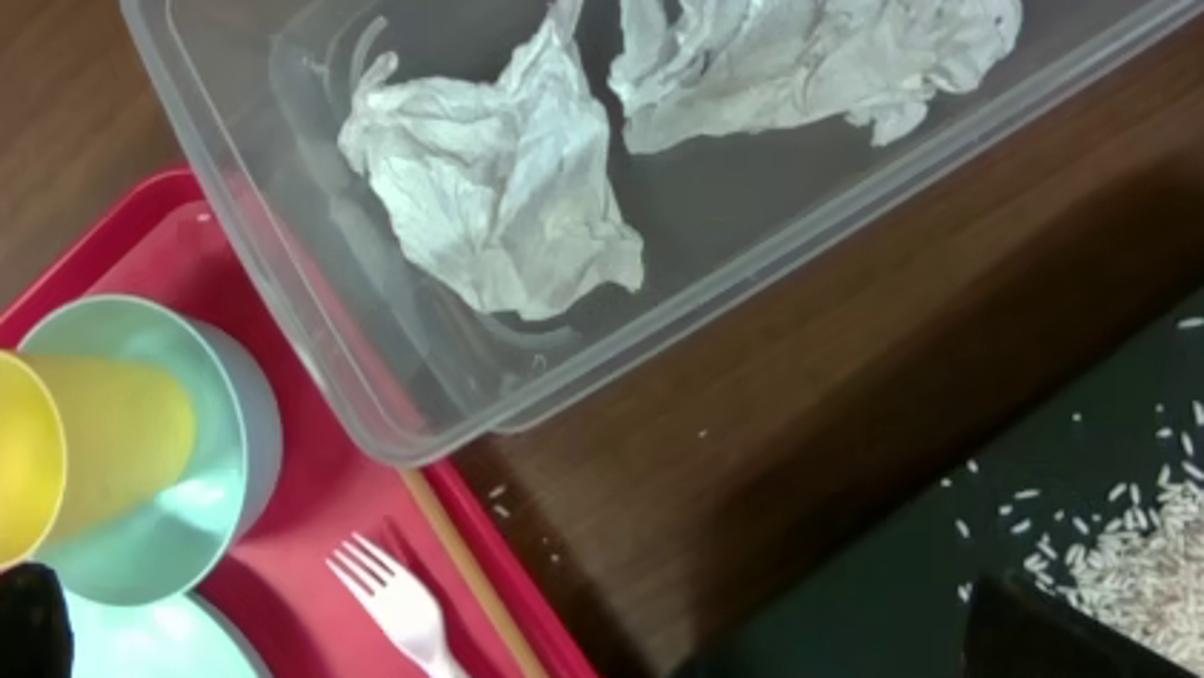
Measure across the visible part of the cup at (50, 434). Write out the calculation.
Actual span: about 6.2 cm
Edge pixels: (50, 356), (50, 542)
Span in pixels = 542 - 356 = 186 px
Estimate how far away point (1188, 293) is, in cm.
28.8
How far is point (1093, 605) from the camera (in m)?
0.292
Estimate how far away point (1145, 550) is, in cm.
28.8
